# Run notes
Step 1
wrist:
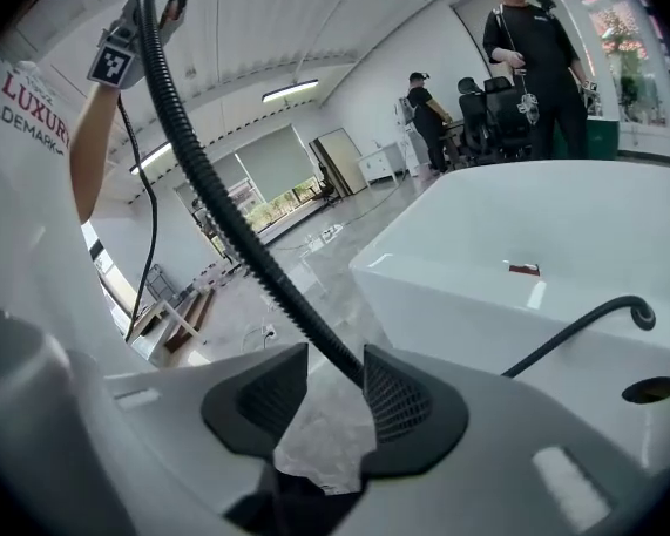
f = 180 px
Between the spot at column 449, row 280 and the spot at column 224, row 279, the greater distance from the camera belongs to the spot at column 224, row 279.
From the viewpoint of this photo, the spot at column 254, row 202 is 14.1 ft away.
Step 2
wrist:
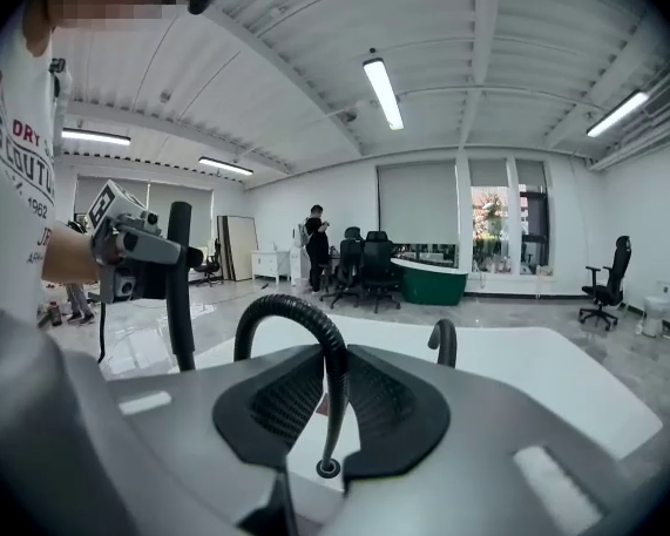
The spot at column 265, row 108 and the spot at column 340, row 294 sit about 9.7 ft from each other.
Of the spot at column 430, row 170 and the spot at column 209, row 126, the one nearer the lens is the spot at column 209, row 126.
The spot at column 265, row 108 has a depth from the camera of 6.0 ft.
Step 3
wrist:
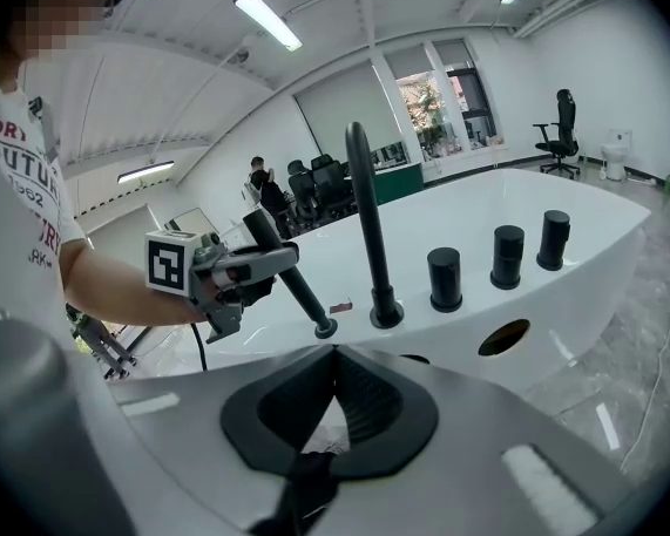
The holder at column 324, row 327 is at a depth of 1.0 ft.
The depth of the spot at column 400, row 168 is 7.5 ft.
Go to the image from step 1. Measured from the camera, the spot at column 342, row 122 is 12.6 ft away.
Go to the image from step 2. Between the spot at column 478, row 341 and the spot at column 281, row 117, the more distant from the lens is the spot at column 281, row 117.
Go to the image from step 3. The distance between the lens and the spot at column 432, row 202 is 2.5 ft.
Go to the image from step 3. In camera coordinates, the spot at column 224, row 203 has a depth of 12.7 ft.
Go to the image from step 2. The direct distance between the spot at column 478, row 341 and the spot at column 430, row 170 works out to 10.9 ft.
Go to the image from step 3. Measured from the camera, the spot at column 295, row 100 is 8.1 ft away.
